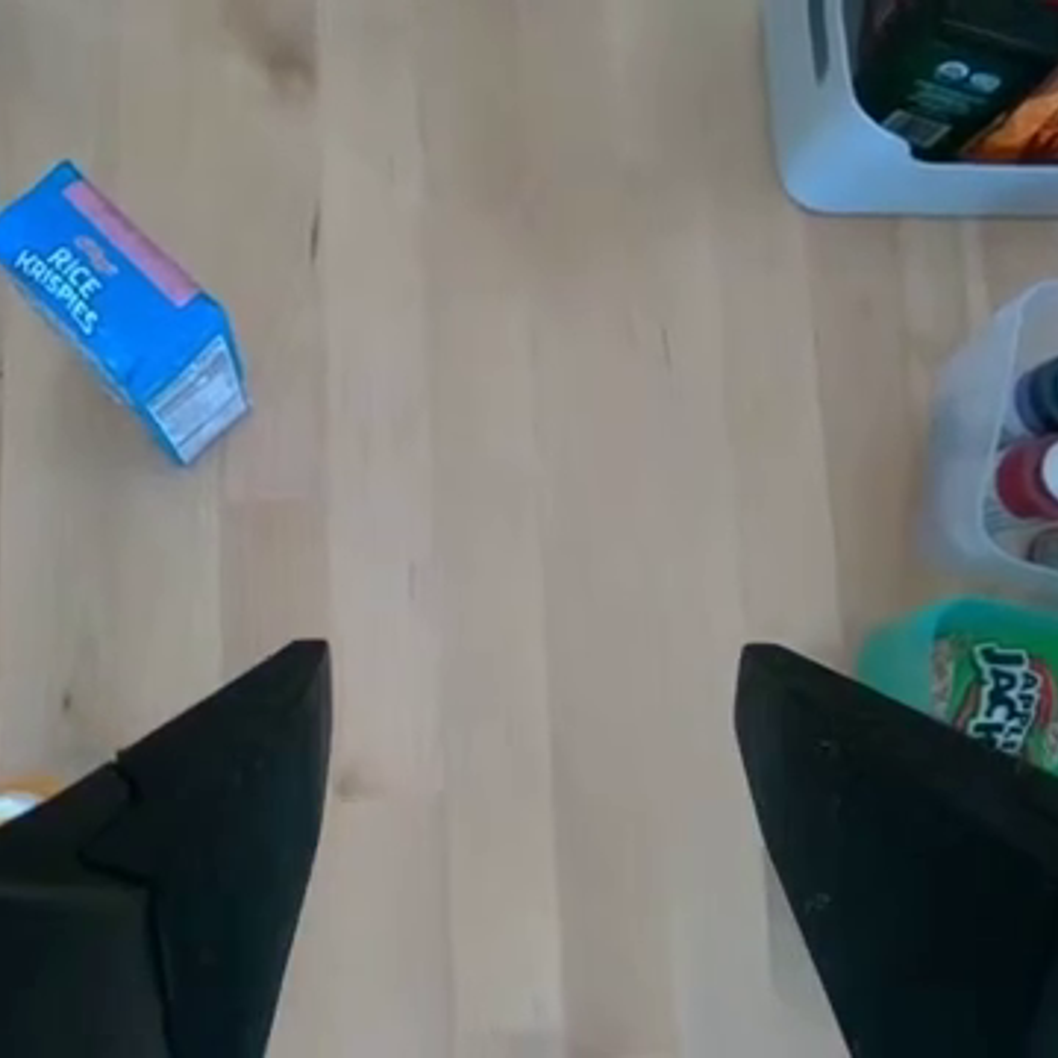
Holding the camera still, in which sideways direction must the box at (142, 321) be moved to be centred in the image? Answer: right
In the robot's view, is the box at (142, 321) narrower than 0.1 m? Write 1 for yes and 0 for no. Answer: 1
